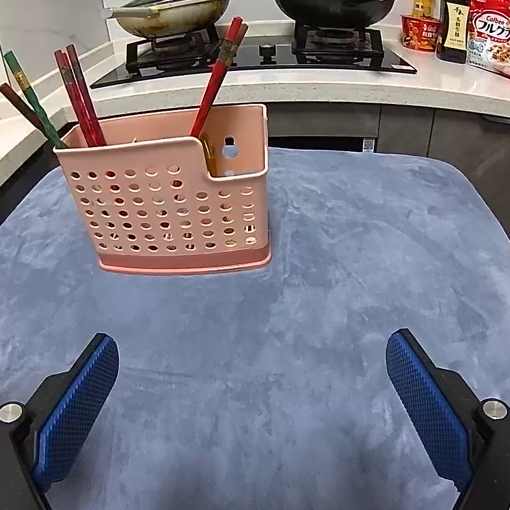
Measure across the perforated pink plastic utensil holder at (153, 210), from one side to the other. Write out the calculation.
Real size ≈ 16.0 cm
Edge pixels: (159, 112), (169, 274)
Size in the image = sqrt((169 - 159)^2 + (274 - 112)^2) = 162 px
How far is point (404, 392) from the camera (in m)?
0.100
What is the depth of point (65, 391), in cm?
8.1
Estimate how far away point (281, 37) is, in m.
0.982
